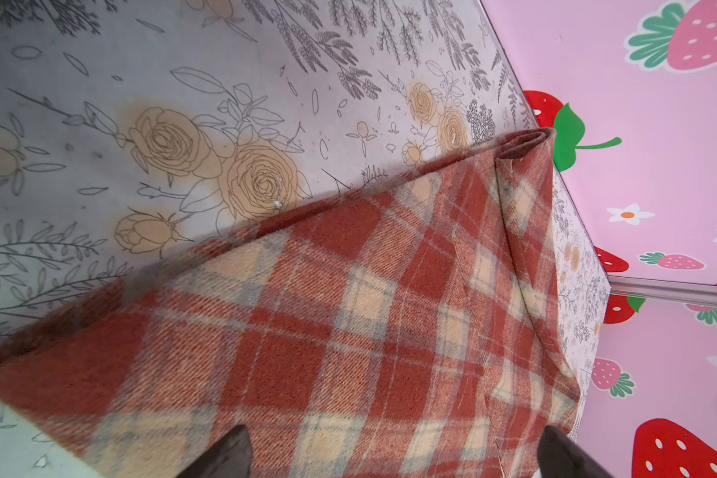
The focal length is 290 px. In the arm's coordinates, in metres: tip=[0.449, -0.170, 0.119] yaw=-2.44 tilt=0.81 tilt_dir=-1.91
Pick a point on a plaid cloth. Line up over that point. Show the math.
Plaid cloth: at (357, 328)
Spot straight below the gripper: (274, 355)
Gap right in the picture ~ 0.057 m
Gap up in the picture ~ 0.004 m
Picture right, in the arm's axes = (cos(yaw), sin(yaw)) = (cos(-2.44), sin(-2.44)) = (-0.764, -0.645)
Picture up, in the arm's axes = (-sin(yaw), cos(yaw)) = (0.645, -0.764)
Move = gap right * picture right + gap up * picture up = 0.057 * (-0.764, -0.645) + 0.004 * (0.645, -0.764) = (-0.041, -0.040) m
Goal = tip + move = (0.449, -0.170) + (-0.041, -0.040) = (0.408, -0.210) m
Length of the move = sqrt((-0.041)**2 + (-0.040)**2) = 0.057 m
Lined up to begin with (within 0.02 m)? 0.057 >= 0.02, so no
